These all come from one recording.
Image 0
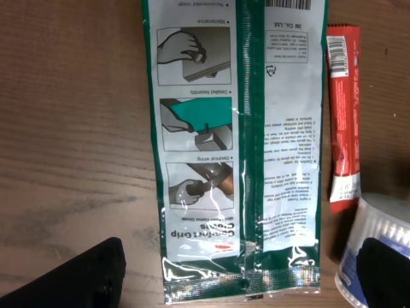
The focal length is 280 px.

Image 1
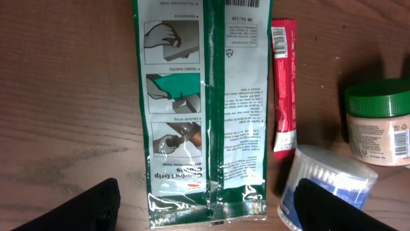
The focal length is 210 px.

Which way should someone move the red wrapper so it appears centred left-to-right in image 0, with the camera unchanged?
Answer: Left
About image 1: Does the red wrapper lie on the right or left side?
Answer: Right
